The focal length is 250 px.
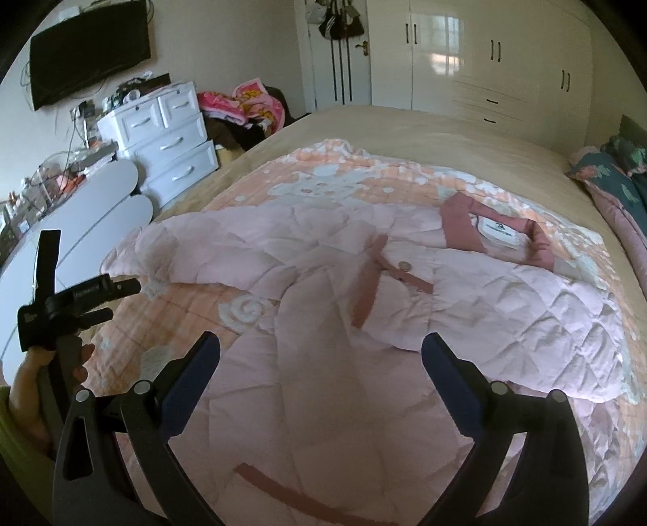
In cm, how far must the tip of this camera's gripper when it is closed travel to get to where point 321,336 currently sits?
12.7

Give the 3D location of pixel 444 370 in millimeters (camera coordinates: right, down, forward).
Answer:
(47, 40, 80)

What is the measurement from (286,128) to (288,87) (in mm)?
2120

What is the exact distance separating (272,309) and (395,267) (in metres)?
0.150

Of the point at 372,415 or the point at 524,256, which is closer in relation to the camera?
the point at 372,415

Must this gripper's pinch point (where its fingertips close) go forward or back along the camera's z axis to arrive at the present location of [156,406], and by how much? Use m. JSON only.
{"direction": "back", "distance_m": 0.073}

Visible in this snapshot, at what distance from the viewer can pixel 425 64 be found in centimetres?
157.2

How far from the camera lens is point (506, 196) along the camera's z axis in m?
0.459

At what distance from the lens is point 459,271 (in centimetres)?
26.5

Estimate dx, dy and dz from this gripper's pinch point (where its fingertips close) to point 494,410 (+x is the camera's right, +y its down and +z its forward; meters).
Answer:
(0.051, 0.007, -0.078)

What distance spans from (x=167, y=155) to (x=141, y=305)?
1102mm

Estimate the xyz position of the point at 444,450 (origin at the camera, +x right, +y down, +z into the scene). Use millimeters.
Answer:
(108, 165, 154)

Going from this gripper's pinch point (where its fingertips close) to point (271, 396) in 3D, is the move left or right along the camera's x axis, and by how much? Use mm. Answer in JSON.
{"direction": "left", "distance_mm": 48}

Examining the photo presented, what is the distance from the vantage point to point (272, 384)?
0.212 m

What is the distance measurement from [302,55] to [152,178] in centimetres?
266.2

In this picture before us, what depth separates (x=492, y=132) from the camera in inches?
39.70

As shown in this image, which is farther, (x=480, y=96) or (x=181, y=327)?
(x=480, y=96)

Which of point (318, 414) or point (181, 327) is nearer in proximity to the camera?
point (318, 414)

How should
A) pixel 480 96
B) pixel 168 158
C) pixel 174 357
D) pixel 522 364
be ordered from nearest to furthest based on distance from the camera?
pixel 522 364 < pixel 174 357 < pixel 168 158 < pixel 480 96

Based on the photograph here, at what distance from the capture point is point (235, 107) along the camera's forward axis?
1.352m

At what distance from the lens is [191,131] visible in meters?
1.120

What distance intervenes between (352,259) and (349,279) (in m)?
0.036

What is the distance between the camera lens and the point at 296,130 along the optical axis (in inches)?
35.36

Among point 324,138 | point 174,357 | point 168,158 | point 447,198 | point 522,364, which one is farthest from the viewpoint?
point 168,158

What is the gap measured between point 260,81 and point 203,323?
2.254 meters

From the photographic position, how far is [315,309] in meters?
0.273

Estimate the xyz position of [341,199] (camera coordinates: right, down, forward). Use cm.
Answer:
(3.8, -13.1, 48.0)
